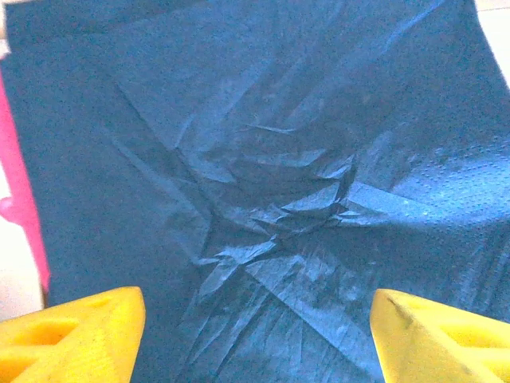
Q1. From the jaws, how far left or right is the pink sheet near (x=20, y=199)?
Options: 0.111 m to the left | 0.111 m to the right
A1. 0.111 m to the left

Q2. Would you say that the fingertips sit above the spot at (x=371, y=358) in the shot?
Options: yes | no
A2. yes

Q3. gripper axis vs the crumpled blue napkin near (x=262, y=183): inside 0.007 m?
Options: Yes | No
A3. No

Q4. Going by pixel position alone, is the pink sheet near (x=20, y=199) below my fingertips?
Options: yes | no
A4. no

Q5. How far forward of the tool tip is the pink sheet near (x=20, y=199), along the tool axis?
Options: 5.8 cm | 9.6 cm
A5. 5.8 cm

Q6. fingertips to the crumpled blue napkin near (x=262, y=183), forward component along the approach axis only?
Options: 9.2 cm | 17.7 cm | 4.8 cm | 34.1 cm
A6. 4.8 cm

